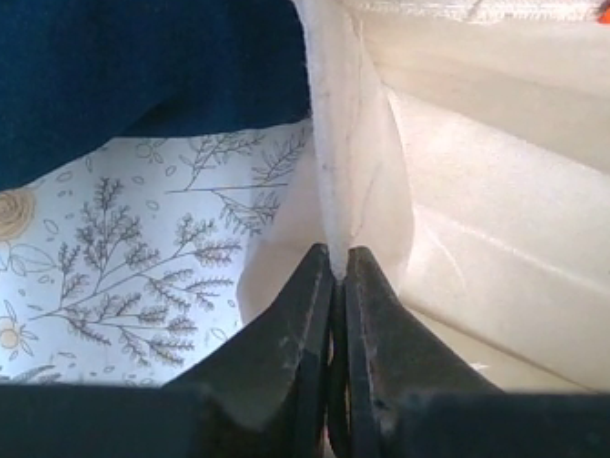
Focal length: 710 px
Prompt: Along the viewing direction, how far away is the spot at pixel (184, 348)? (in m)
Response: 0.386 m

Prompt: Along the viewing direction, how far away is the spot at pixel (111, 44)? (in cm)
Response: 29.9 cm

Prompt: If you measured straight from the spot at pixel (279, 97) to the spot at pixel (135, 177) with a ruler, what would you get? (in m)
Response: 0.096 m

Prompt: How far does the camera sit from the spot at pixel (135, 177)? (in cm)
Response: 38.0 cm

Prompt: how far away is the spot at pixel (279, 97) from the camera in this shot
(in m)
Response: 0.335 m

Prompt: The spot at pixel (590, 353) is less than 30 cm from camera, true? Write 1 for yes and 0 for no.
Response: 0

